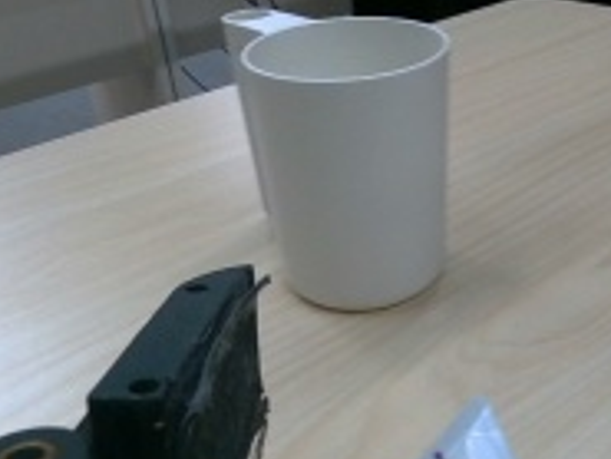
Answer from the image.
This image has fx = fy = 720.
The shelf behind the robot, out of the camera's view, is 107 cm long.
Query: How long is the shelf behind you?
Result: 107 cm
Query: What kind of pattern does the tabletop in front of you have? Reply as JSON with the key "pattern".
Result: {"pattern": "wood grain"}
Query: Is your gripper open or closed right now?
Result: Only one dark finger is clearly visible, but it isn't pressed against anything, so your gripper appears to be open.
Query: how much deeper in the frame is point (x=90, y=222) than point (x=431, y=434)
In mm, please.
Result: 153
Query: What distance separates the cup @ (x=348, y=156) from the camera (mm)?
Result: 240
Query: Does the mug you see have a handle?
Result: Yes, the mug has a handle.
